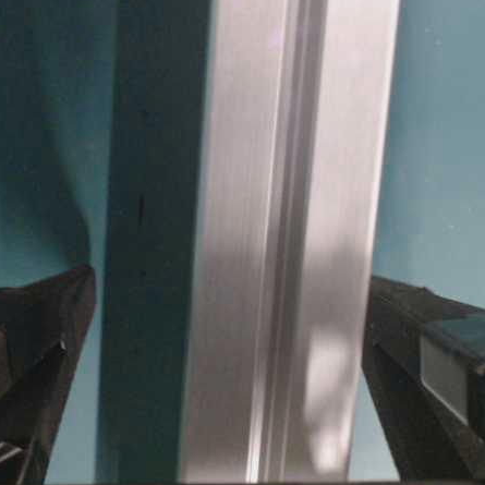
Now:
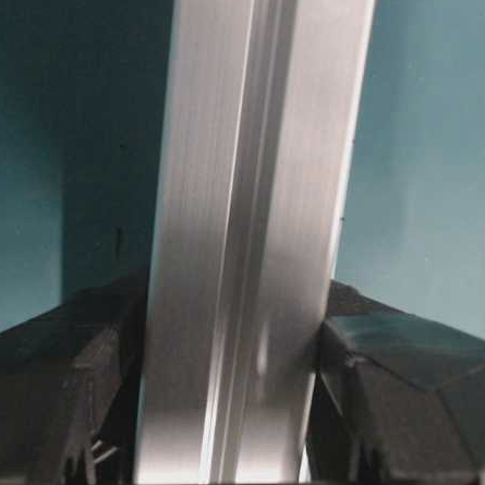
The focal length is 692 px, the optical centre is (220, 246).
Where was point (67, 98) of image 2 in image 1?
[84, 63]
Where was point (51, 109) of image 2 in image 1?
[69, 74]
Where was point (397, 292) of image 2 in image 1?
[424, 254]
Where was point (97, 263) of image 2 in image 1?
[118, 230]
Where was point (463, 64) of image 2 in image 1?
[473, 18]
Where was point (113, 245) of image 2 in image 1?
[134, 211]
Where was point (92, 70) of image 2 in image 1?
[108, 33]
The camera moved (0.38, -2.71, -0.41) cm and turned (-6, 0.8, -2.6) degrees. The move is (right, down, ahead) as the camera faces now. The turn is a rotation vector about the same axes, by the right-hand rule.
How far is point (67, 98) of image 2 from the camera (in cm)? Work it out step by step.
In image 1: (84, 63)
Lens distortion: small
Without the rotation = (84, 63) rotated by (6, -0.8, 2.6) degrees = (79, -24)
Parallax in y = -24 − 98 = -122 px
Pixels from centre = -24 − 246 = -270 px
Depth = (focal length × move down − pixels from centre × move ahead) ÷ parallax = (692 × (-2.71) − (-270) × (-0.41)) ÷ (-122) = (-1875.32 − 110.7) ÷ (-122) = -1986.02 ÷ (-122) = 16.3 cm
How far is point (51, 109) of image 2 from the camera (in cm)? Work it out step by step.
In image 1: (69, 74)
Lens distortion: small
Without the rotation = (69, 74) rotated by (6, -0.8, 2.6) degrees = (64, -13)
Parallax in y = -13 − 109 = -122 px
Pixels from centre = -13 − 246 = -259 px
Depth = (focal length × move down − pixels from centre × move ahead) ÷ parallax = (692 × (-2.71) − (-259) × (-0.41)) ÷ (-122) = (-1875.32 − 106.19) ÷ (-122) = -1981.51 ÷ (-122) = 16.2 cm
